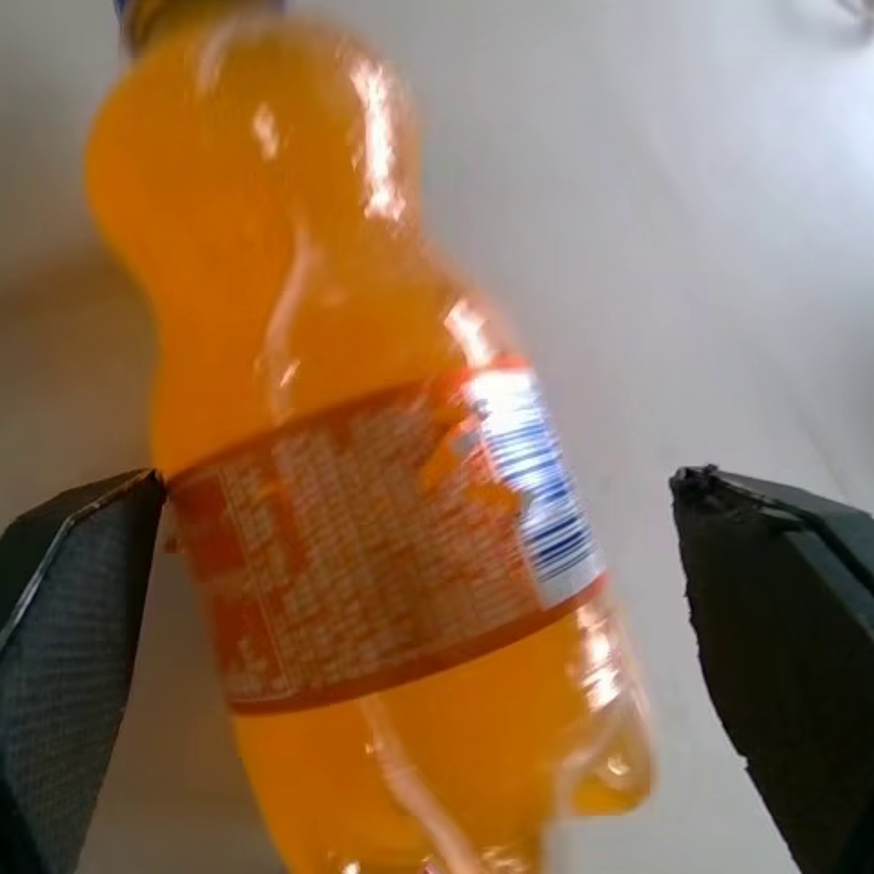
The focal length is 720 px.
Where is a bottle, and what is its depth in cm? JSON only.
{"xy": [388, 545], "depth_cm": 8.8}
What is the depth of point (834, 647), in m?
0.066
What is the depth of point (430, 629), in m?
0.086
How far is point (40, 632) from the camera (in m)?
0.065
